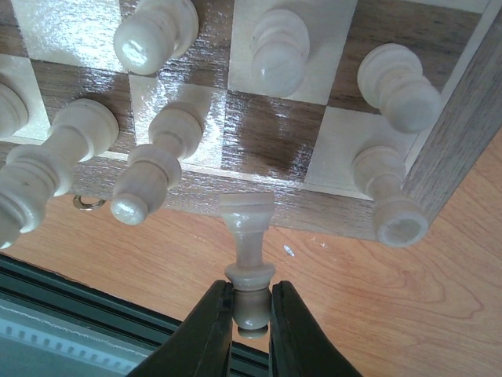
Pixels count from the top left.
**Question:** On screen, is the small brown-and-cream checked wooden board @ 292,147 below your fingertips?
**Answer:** No.

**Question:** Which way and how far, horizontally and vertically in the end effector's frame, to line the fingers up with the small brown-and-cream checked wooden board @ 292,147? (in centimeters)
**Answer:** Right: 1.2cm, then up: 3.7cm.

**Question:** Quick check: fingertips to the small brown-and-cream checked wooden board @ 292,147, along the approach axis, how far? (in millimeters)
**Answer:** 28mm.

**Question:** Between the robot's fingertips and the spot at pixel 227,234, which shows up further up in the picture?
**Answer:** The spot at pixel 227,234.

